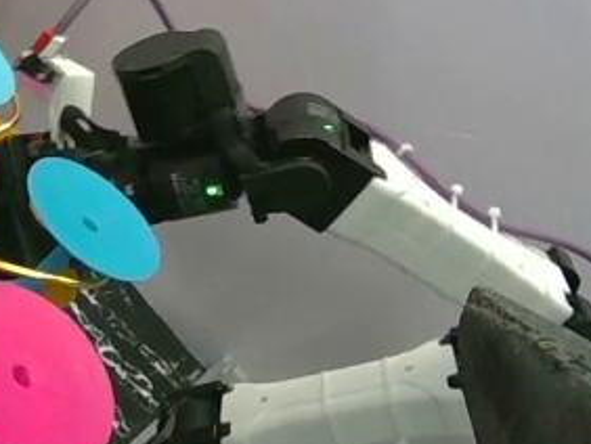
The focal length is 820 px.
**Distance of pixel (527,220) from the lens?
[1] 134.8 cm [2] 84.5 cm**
2

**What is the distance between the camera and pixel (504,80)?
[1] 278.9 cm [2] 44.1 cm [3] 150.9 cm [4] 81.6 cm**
4

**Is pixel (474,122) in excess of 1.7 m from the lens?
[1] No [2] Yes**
1

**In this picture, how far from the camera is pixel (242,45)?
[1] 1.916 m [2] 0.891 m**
2

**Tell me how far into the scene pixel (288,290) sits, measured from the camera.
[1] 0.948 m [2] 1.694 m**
1

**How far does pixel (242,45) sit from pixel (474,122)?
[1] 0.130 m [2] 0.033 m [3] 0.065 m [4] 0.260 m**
4

